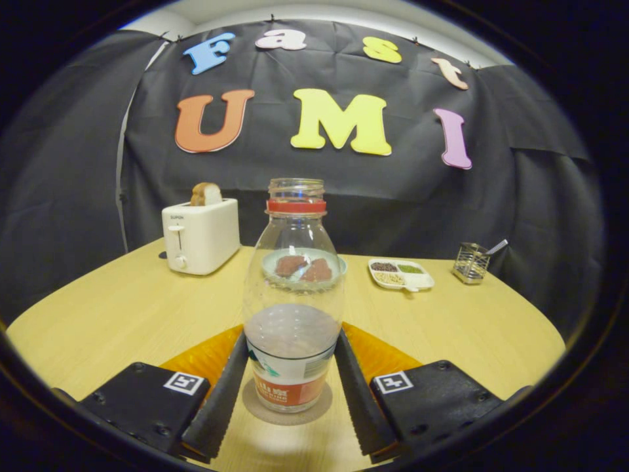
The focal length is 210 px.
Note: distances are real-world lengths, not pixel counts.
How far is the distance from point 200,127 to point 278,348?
0.983m

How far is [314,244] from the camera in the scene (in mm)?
104

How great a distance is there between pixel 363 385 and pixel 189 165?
97.3cm

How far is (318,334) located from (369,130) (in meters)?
0.869

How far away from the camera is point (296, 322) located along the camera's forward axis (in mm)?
100

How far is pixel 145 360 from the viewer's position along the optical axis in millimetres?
168

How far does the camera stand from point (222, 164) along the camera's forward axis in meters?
0.764

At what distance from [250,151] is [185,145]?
12.33 inches

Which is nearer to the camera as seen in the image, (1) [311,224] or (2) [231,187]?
(1) [311,224]

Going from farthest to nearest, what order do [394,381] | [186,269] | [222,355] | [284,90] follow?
[284,90] → [186,269] → [222,355] → [394,381]

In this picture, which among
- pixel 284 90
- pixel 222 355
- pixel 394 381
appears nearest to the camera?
pixel 394 381

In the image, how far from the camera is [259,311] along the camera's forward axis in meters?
0.102

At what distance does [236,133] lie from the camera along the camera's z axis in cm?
73.6

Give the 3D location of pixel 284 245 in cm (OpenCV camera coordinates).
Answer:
(-1.4, 0.5, 10.1)

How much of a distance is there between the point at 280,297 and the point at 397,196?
0.790 metres

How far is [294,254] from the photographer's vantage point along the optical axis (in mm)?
100

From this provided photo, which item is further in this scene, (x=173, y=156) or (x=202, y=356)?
(x=173, y=156)

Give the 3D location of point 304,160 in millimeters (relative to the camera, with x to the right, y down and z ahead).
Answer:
(-30, -328, 773)

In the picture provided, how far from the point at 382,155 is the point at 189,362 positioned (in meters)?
0.873

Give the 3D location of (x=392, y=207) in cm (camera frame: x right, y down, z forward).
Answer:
(30.5, -12.7, 78.8)

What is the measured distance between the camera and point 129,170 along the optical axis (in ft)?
2.327

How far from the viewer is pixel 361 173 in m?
0.776

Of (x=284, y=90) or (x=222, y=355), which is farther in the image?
(x=284, y=90)
